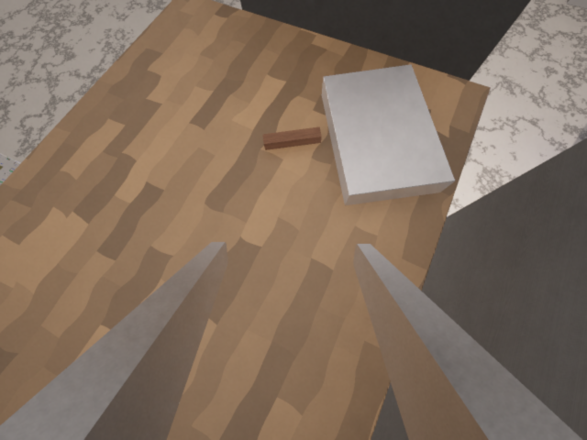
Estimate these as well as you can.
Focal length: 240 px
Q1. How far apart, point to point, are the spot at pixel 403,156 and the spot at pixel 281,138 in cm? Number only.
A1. 21

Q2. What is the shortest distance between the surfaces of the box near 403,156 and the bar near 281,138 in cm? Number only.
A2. 2

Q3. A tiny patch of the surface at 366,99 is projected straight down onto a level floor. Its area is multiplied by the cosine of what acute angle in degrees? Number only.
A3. 0

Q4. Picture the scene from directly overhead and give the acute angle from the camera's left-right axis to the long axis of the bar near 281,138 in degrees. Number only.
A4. 7

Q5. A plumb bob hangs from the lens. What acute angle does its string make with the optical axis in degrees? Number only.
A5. 18

